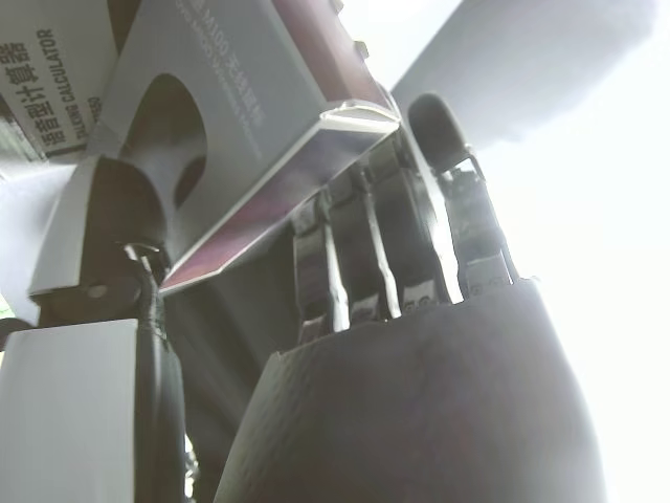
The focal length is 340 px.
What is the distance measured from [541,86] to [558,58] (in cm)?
2.5

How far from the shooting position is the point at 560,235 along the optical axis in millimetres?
378

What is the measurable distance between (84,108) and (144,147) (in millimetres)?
31

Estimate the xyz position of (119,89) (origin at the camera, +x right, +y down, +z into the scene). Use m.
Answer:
(-0.082, -0.061, 0.117)

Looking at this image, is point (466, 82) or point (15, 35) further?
point (466, 82)

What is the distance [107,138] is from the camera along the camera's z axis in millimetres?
131

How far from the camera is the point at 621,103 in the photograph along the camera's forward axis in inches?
10.86

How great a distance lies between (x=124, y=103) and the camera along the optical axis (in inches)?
4.67

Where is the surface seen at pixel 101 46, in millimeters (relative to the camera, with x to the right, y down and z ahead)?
(-81, -69, 106)

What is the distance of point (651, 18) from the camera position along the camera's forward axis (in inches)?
9.25

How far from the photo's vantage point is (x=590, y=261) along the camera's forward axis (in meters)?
0.371

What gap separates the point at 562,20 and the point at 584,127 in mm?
88

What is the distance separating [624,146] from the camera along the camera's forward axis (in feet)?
0.960

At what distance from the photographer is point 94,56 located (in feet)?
0.353

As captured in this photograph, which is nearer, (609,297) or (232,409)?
(609,297)

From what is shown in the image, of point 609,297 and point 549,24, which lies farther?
point 609,297

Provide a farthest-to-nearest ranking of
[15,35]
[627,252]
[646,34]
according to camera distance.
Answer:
[627,252] → [646,34] → [15,35]

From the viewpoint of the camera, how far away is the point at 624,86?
0.878 ft

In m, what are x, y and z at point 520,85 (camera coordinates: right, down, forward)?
(0.149, -0.167, 0.316)

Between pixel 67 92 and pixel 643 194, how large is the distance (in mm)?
402

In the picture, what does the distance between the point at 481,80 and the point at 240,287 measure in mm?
745

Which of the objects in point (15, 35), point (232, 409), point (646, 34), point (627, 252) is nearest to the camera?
point (15, 35)

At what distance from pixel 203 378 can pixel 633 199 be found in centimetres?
91.0
